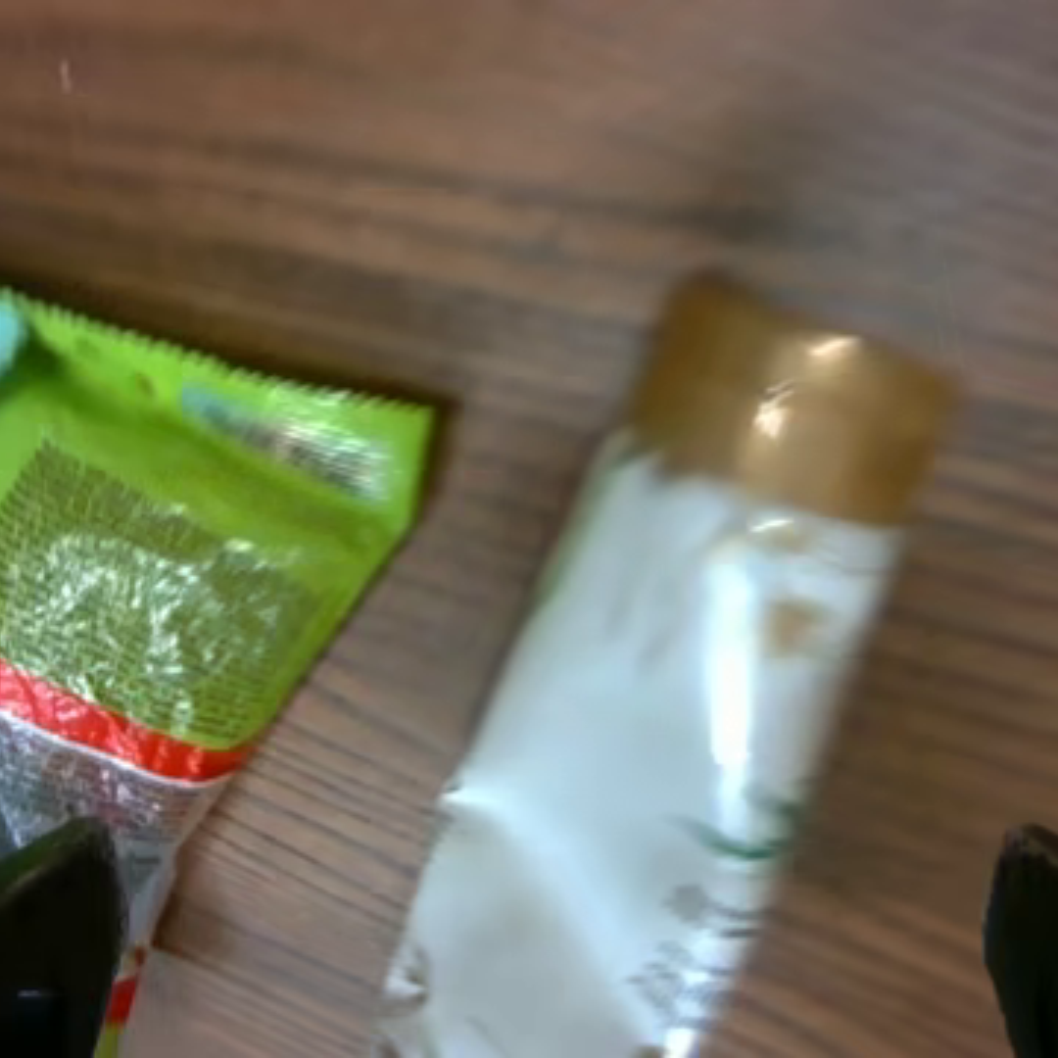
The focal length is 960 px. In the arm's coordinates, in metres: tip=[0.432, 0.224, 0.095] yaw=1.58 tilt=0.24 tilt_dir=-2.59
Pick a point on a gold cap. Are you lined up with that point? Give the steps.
Gold cap: at (783, 407)
Spot straight below the gripper: (598, 661)
Gap right in the image ~ 0.026 m
Gap up in the image ~ 0.041 m
Image right, in the arm's axes = (cos(yaw), sin(yaw)) = (cos(1.58), sin(1.58)) = (-0.009, 1.000)
Image up, in the arm's axes = (-sin(yaw), cos(yaw)) = (-1.000, -0.009)
Move = gap right * image right + gap up * image up = 0.026 * (-0.009, 1.000) + 0.041 * (-1.000, -0.009) = (-0.041, 0.026) m
Goal = tip + move = (0.432, 0.224) + (-0.041, 0.026) = (0.391, 0.250) m
Length of the move = sqrt((-0.041)**2 + 0.026**2) = 0.049 m
Lined up (within 0.02 m)? 0.049 >= 0.02, so no
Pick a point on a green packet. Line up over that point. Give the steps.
Green packet: at (168, 509)
Spot straight below the gripper: (598, 661)
Gap right in the image ~ -0.082 m
Gap up in the image ~ 0.018 m
Image right, in the arm's axes = (cos(yaw), sin(yaw)) = (cos(1.58), sin(1.58)) = (-0.009, 1.000)
Image up, in the arm's axes = (-sin(yaw), cos(yaw)) = (-1.000, -0.009)
Move = gap right * image right + gap up * image up = -0.082 * (-0.009, 1.000) + 0.018 * (-1.000, -0.009) = (-0.017, -0.082) m
Goal = tip + move = (0.432, 0.224) + (-0.017, -0.082) = (0.415, 0.142) m
Length of the move = sqrt((-0.017)**2 + (-0.082)**2) = 0.084 m
Lined up before the move (within 0.02 m)? 0.084 >= 0.02, so no
